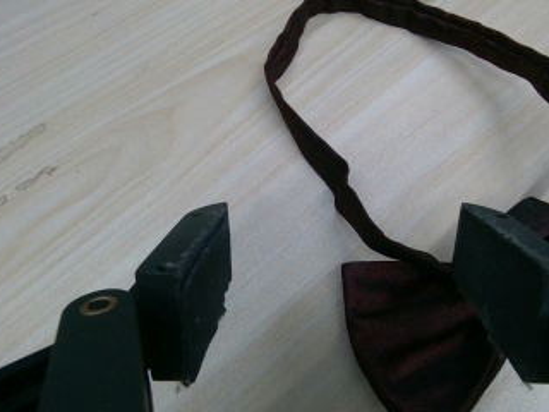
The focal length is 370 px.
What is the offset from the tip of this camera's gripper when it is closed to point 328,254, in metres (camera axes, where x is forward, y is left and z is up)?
(0.028, 0.000, -0.011)

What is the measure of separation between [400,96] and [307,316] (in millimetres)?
107

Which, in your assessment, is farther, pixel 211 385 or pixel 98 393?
pixel 211 385

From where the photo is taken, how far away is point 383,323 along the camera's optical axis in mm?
119

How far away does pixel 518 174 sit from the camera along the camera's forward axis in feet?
0.467

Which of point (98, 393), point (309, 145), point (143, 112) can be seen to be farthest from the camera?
point (143, 112)

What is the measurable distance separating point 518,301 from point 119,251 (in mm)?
139

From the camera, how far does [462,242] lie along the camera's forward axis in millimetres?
92

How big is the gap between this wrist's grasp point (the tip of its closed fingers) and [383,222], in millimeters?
38

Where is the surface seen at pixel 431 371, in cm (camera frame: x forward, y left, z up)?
(11.1, -4.9, -5.1)

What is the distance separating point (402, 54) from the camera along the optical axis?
0.585ft

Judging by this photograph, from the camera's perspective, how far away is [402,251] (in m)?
0.128

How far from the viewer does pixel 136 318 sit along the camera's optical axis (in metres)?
0.067

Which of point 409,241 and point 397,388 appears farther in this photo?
point 409,241

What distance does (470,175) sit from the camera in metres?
0.145

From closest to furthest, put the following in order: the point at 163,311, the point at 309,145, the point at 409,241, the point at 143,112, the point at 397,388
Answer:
the point at 163,311, the point at 397,388, the point at 409,241, the point at 309,145, the point at 143,112

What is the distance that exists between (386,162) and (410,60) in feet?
0.196

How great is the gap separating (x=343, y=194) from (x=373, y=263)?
3.1cm

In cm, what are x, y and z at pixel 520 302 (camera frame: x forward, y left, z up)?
(6.9, -4.9, -1.9)

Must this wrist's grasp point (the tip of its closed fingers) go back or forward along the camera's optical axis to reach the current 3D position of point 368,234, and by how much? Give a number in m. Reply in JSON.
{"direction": "forward", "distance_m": 0.026}

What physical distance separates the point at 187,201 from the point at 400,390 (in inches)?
4.19

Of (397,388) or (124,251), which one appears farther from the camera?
(124,251)

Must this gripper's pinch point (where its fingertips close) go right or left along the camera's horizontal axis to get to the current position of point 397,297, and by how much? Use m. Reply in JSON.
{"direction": "right", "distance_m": 0.021}

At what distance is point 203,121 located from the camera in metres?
0.177

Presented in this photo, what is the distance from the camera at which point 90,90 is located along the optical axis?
0.639 feet

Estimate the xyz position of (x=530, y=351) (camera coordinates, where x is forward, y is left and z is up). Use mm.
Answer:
(66, -49, -28)

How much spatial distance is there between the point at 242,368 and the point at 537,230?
0.327ft
